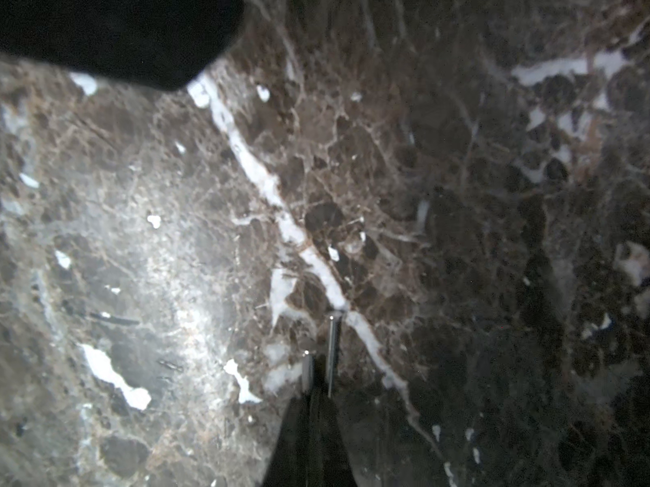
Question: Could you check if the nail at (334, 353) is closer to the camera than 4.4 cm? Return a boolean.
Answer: False

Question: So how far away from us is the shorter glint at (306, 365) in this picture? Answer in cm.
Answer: About 9.9 cm.

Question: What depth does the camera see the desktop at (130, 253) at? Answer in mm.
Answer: I'd say 89 mm.

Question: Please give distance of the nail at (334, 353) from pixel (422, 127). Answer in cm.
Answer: Looks like 8.0 cm.

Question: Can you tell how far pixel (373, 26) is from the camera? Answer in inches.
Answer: Roughly 3.6 in from the viewpoint.

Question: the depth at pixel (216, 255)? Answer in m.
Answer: 0.092 m, roughly.

